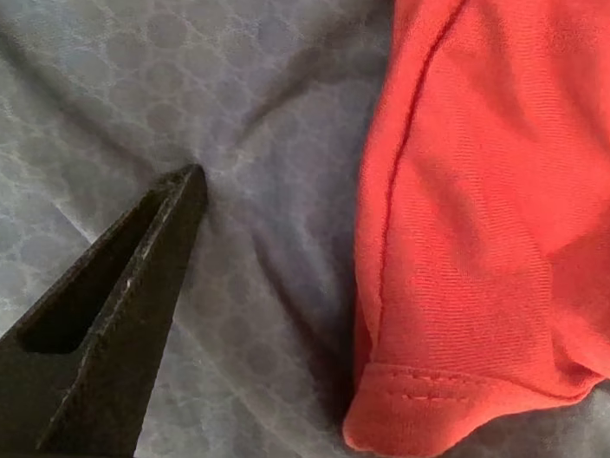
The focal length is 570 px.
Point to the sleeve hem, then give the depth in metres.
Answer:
(416,406), 0.112 metres

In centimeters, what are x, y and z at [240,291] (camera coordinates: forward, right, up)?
(11.8, -1.3, -1.3)

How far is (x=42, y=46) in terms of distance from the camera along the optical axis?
0.098 metres

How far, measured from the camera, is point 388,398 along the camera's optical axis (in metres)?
0.113

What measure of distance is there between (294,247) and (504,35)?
0.057m

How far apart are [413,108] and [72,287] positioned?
0.207 ft

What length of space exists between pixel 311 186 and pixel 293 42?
27mm

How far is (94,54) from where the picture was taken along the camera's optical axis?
0.321 feet

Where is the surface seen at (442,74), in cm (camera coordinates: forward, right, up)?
(9.7, 2.4, 2.7)

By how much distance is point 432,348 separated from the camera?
0.362ft

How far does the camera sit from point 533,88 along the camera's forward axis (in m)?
0.097

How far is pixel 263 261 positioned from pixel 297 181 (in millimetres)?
19

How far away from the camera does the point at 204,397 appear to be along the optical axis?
134mm

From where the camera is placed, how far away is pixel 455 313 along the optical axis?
10.9 centimetres

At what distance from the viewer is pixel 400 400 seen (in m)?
0.113
